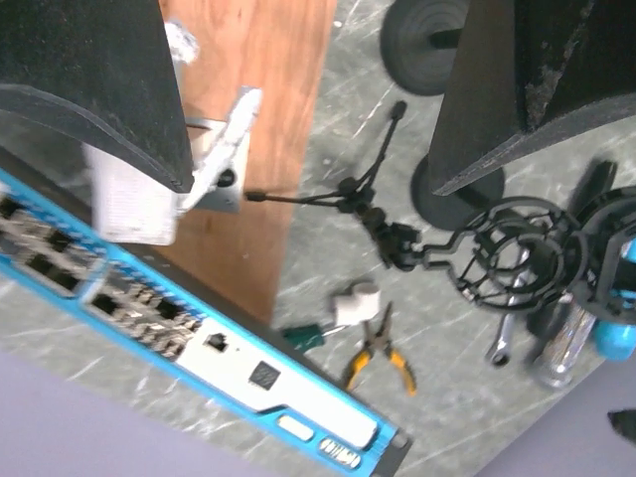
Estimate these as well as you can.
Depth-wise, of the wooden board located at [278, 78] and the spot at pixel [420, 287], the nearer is the wooden board located at [278, 78].
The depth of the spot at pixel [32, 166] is 18.2 inches.
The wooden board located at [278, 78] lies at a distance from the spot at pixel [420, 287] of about 12.5 inches.
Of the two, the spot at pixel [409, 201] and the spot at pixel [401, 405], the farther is the spot at pixel [401, 405].
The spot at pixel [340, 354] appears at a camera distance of 23.7 inches.
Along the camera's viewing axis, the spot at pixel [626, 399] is 25.0 inches out.
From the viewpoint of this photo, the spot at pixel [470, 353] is 24.6 inches away.
